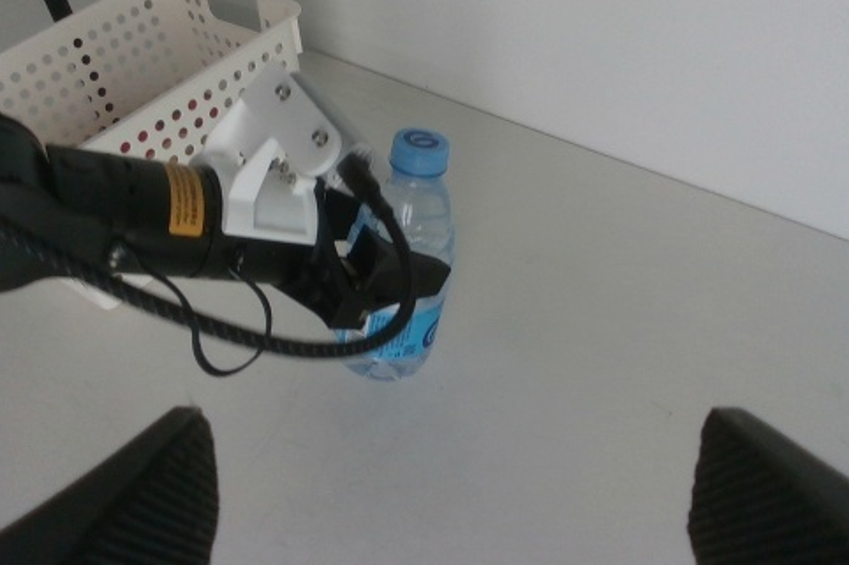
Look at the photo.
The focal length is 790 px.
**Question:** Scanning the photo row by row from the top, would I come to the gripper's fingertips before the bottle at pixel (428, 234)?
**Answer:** no

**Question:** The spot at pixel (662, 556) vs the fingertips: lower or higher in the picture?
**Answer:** lower

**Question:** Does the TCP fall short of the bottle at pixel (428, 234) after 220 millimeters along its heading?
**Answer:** yes

